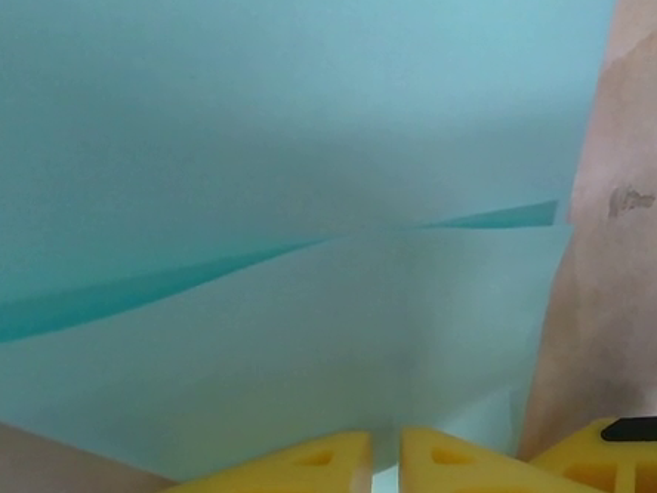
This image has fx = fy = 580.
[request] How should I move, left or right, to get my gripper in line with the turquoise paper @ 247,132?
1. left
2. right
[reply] 1
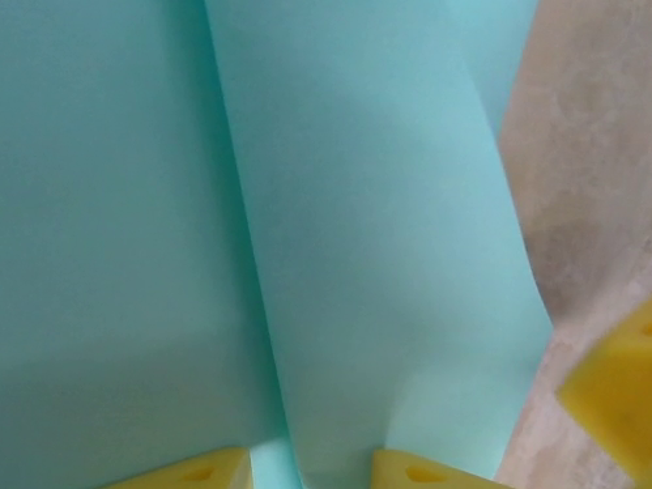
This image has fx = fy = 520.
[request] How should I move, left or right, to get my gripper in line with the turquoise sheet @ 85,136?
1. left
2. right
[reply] 1
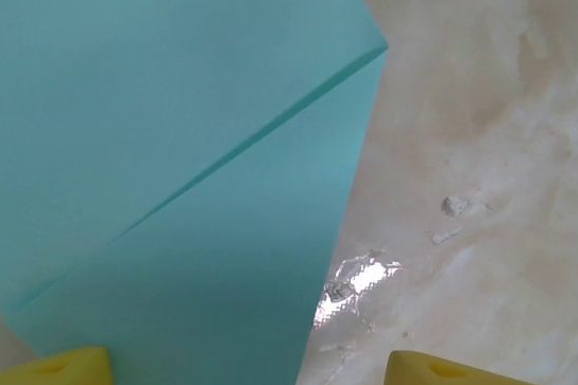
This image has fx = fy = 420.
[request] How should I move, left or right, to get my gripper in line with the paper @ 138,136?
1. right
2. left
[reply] 2
